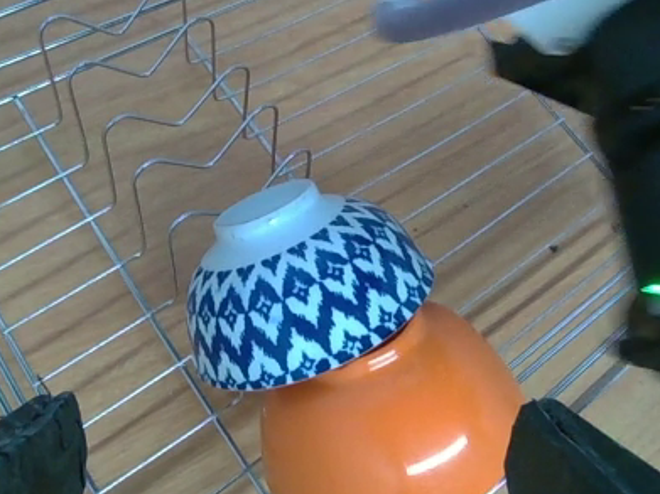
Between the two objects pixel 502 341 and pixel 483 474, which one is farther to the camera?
pixel 502 341

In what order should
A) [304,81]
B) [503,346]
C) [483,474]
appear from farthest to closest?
[304,81], [503,346], [483,474]

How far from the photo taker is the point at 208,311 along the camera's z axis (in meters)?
0.28

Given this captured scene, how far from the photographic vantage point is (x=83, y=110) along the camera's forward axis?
1.280ft

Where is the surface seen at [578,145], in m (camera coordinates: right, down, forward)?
(0.178, -0.073, 0.481)

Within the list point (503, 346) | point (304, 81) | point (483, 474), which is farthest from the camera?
point (304, 81)

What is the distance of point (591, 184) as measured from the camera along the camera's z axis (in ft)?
1.55

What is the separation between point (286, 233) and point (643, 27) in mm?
145

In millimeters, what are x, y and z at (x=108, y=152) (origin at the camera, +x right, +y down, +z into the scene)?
(-132, -56, 382)

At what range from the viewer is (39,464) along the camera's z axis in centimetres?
8.0

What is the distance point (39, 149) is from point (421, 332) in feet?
0.82

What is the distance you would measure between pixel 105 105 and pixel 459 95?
9.58 inches

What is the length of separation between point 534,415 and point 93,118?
35.9 cm

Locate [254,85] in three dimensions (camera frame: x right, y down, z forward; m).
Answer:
(-0.050, -0.107, 0.428)

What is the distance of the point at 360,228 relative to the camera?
0.27 meters

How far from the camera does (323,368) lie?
25.3 centimetres

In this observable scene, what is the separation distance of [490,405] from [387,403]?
42mm

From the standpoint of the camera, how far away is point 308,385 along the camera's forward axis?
264 millimetres

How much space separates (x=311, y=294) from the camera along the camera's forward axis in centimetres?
25.4

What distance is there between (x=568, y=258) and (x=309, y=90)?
203 mm

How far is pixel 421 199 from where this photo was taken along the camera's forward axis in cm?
43.1

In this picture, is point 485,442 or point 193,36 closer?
point 485,442

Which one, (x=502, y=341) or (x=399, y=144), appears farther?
(x=399, y=144)
